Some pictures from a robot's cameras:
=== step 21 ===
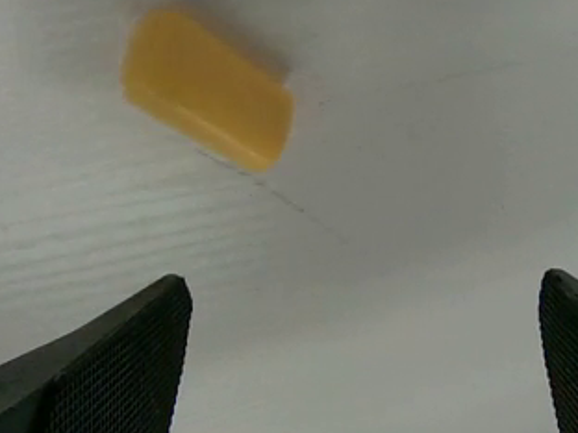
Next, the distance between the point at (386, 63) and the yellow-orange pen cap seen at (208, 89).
5.3 cm.
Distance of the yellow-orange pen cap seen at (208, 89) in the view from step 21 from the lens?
15.9 cm.
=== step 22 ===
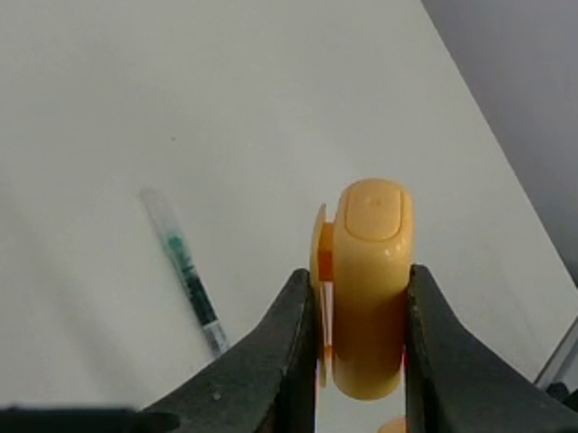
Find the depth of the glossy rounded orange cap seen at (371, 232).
12.5 cm.
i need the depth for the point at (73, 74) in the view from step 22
42.7 cm.
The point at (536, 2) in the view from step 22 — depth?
73.9 cm.
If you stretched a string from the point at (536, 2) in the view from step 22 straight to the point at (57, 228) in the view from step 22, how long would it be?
56.7 cm.
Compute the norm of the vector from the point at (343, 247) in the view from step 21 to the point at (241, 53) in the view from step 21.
7.7 cm.
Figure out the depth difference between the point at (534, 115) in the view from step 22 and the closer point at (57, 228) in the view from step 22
39.5 cm.
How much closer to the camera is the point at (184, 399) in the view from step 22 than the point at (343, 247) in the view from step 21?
14.1 cm.
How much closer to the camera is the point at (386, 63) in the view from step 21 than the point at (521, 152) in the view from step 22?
61.9 cm.
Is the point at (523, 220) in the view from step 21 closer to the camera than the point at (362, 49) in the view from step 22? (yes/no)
Yes.
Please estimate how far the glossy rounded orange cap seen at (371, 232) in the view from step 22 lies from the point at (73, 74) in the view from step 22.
34.2 cm.
